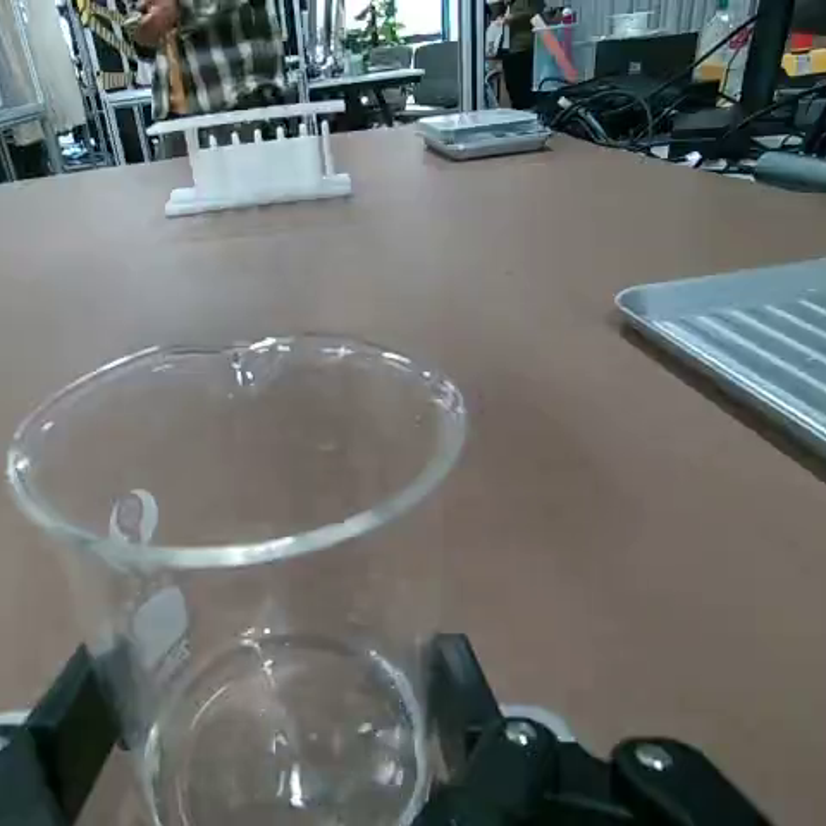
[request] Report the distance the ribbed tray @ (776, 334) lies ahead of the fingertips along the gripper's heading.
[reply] About 190 millimetres.
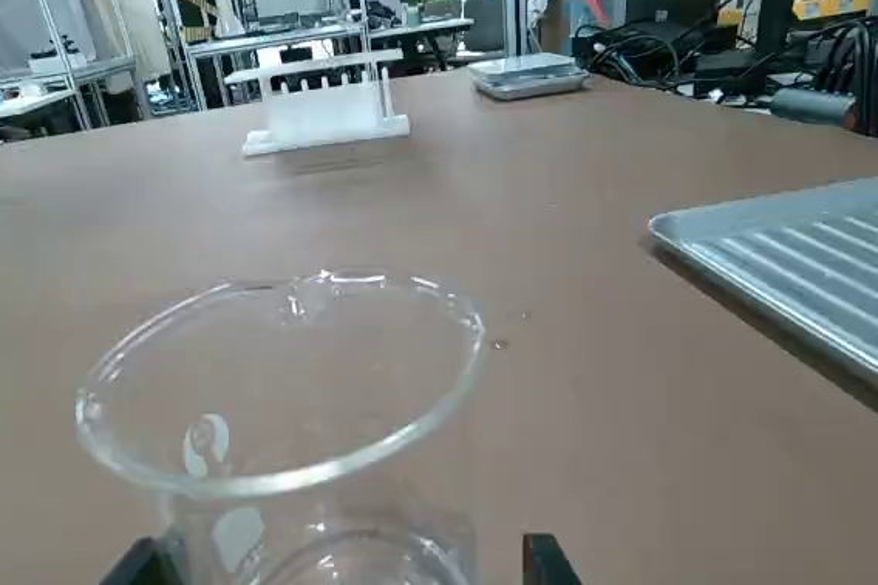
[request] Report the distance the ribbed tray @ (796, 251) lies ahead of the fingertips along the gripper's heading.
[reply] About 191 millimetres.
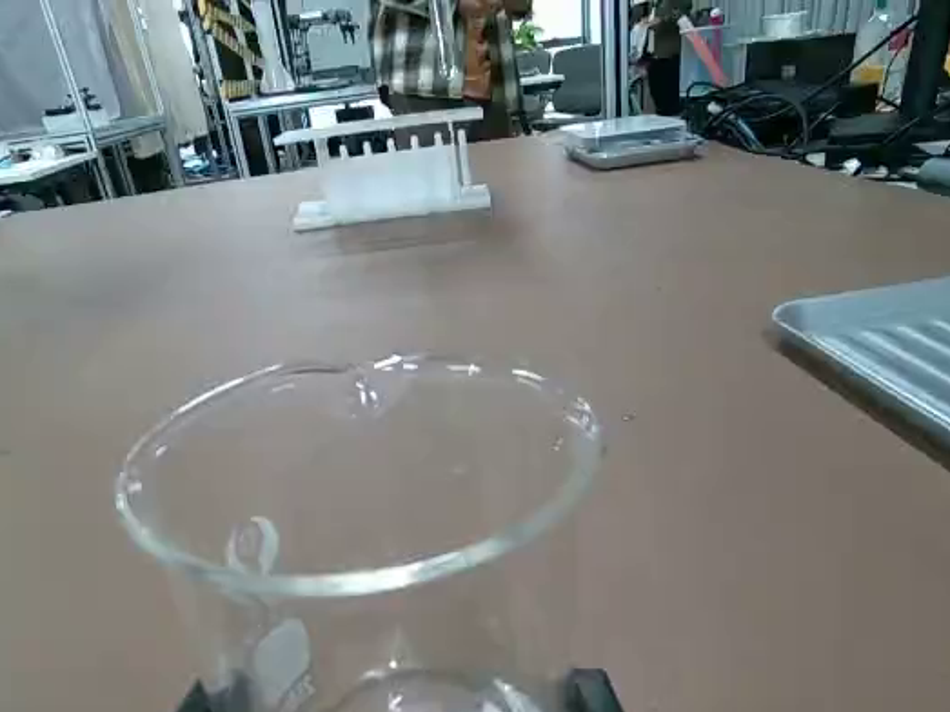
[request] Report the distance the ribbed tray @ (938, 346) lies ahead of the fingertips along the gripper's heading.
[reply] About 193 millimetres.
